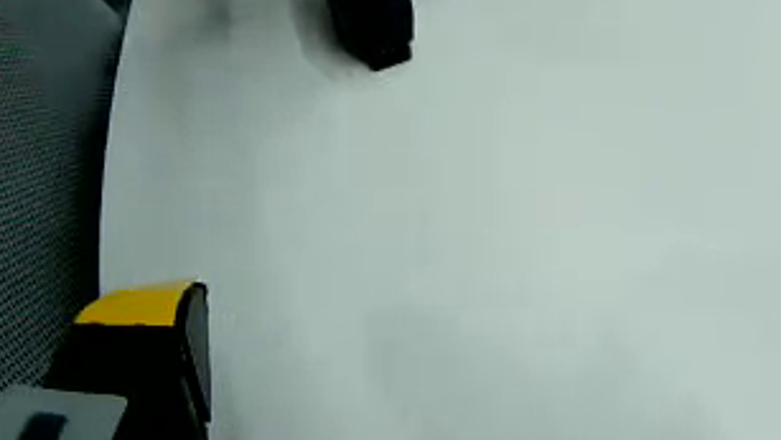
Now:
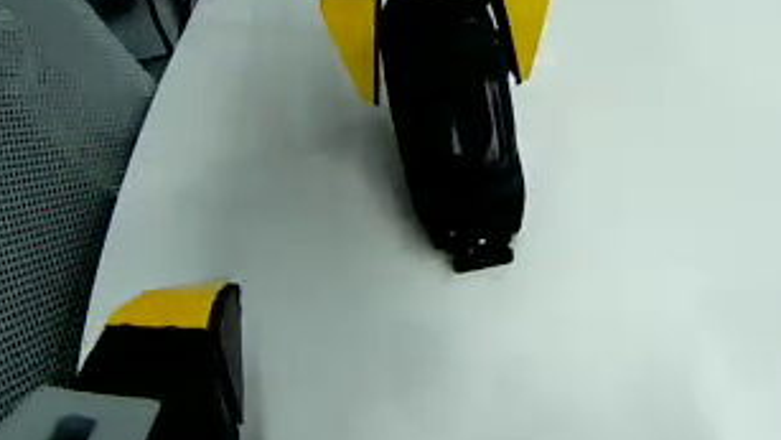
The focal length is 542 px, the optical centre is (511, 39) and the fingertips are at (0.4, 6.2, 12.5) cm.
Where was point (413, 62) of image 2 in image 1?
out of view
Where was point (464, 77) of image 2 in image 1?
out of view
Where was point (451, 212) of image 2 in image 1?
[363, 28]
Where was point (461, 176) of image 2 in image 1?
[369, 1]
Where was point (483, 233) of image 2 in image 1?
[389, 44]
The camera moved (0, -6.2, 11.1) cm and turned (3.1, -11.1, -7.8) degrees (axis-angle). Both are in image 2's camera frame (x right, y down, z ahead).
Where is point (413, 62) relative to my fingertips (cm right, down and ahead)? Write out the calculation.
Same point in image 1: out of view, so can't triangulate
Estimated depth ≈ 18.5 cm
Right of the camera = (x - centre x) * depth / focal length = (413 - 511) * 18.5 / 542 = -3.3 cm
Down from the camera = (y - centre y) * depth / focal length = (62 - 39) * 18.5 / 542 = 0.8 cm
From the fingertips = (right, down, depth) - fingertips = (-3.3, 0.8, 18.5) - (0.4, 6.2, 12.5) = (-3.7, -5.4, 6.0) cm
Between the fingers? no
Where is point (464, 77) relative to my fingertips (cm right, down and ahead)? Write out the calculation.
Same point in image 1: out of view, so can't triangulate
Estimated depth ≈ 18.3 cm
Right of the camera = (x - centre x) * depth / focal length = (464 - 511) * 18.3 / 542 = -1.6 cm
Down from the camera = (y - centre y) * depth / focal length = (77 - 39) * 18.3 / 542 = 1.3 cm
From the fingertips = (right, down, depth) - fingertips = (-1.6, 1.3, 18.3) - (0.4, 6.2, 12.5) = (-2.0, -4.9, 5.8) cm
Between the fingers? no
